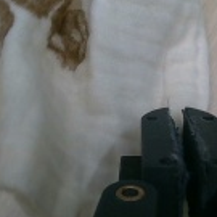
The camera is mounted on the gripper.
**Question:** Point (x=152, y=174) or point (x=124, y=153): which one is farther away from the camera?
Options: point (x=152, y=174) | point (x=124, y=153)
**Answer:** point (x=124, y=153)

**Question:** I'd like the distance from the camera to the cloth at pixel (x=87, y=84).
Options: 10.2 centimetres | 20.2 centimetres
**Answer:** 10.2 centimetres

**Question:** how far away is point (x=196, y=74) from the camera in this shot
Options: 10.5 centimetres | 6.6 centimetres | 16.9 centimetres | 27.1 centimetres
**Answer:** 10.5 centimetres

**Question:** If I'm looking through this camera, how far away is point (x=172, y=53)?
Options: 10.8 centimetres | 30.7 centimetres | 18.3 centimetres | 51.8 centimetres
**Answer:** 10.8 centimetres

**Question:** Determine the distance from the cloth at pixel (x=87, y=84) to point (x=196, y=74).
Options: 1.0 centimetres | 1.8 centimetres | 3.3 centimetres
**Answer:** 3.3 centimetres

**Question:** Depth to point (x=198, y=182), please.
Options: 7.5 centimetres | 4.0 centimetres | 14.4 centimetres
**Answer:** 7.5 centimetres

